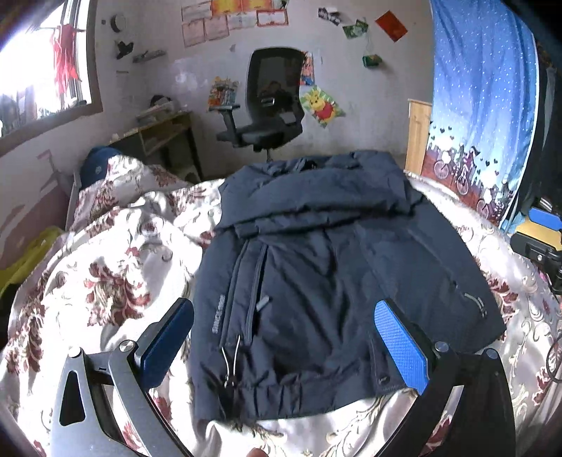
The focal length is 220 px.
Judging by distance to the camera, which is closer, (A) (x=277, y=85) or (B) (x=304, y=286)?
(B) (x=304, y=286)

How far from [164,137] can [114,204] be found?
750mm

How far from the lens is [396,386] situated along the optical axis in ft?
0.57

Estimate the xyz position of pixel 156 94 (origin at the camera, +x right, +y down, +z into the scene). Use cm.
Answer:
(-111.5, -126.7, 136.4)

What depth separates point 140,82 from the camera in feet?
3.79

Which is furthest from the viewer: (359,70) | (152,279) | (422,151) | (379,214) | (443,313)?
(359,70)

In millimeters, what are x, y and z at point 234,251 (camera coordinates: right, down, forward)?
(-77, 25, 339)

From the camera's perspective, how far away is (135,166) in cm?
60.4

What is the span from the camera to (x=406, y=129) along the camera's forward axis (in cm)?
192.8

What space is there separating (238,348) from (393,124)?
249.6 cm

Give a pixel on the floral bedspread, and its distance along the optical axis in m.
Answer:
(105, 267), 0.294 m

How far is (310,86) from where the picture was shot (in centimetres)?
160.3

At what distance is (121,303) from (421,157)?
171.4cm

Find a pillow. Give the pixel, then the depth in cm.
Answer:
(116, 176), 55.5 cm

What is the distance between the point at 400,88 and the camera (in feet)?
5.33

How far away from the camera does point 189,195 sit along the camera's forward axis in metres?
0.62

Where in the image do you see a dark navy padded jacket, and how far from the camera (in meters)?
(327, 267), 0.319 meters

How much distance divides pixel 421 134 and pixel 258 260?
151.5 cm

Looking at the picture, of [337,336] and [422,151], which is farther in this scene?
[422,151]

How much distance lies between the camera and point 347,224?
0.41 meters
